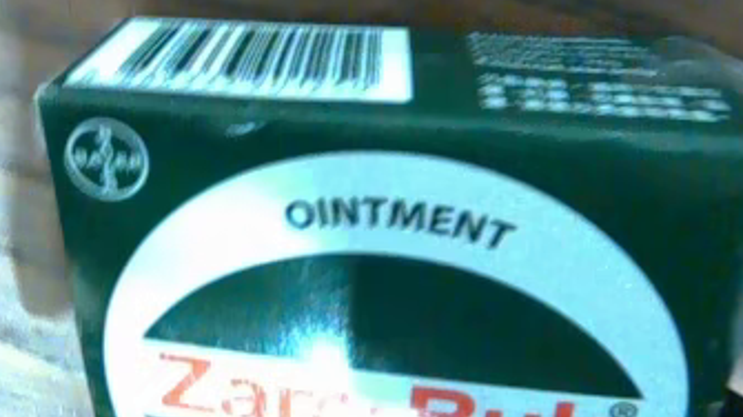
I need to center on the green Zam-Buk box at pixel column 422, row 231. Shift left or right? -> right
To line the tool tip up with the green Zam-Buk box, do you move up or down in the image? -> up
I'd like the distance from the camera to the green Zam-Buk box. Report lengths in inches. -> 2.4 in
